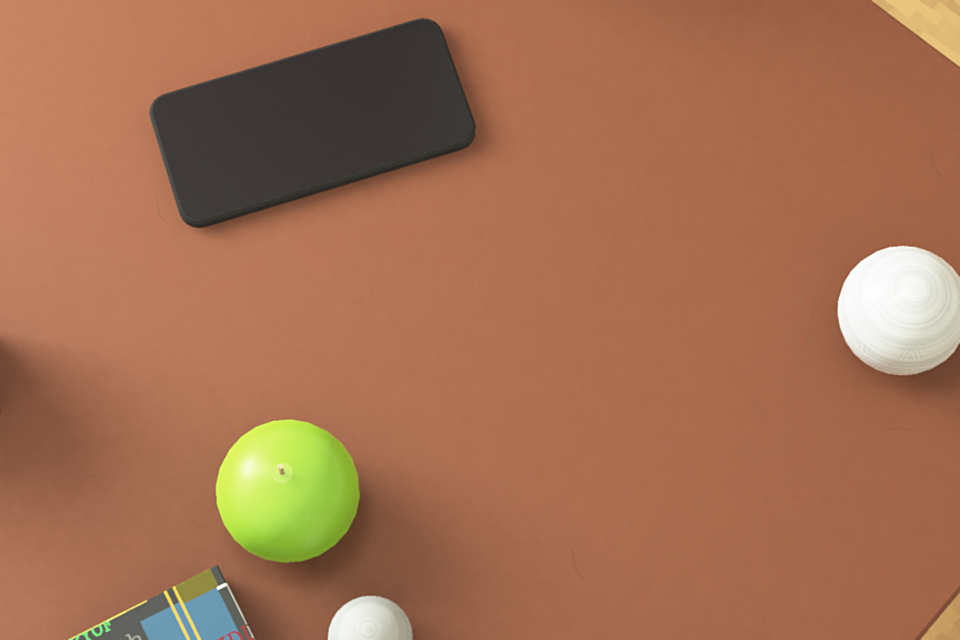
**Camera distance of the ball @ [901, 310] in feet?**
3.6 ft from the camera.

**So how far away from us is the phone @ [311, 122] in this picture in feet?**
Its depth is about 3.9 ft.

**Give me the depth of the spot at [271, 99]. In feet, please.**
Close to 4.0 ft.

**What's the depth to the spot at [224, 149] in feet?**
Estimated at 3.9 ft.

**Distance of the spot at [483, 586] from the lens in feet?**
That's 3.7 ft.

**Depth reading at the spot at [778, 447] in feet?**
Looks like 3.8 ft.

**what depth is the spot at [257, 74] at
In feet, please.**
It's roughly 4.0 ft from the lens.

